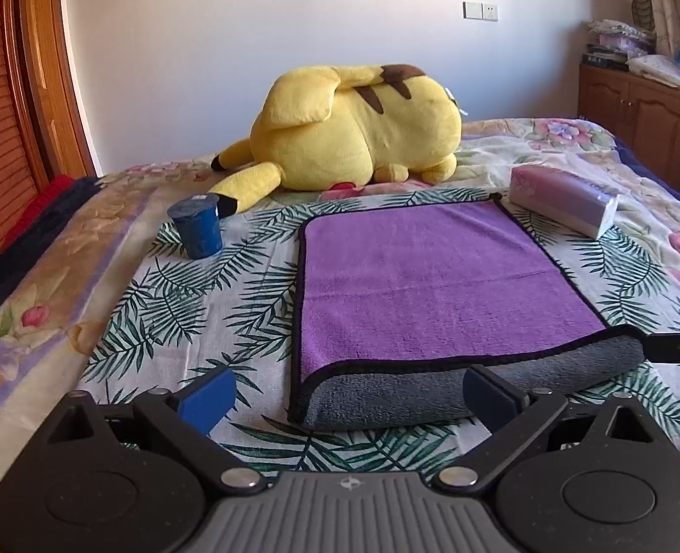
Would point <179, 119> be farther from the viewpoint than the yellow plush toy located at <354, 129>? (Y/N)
Y
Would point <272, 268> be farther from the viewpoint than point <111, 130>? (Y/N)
N
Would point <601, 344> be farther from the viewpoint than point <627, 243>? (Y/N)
N
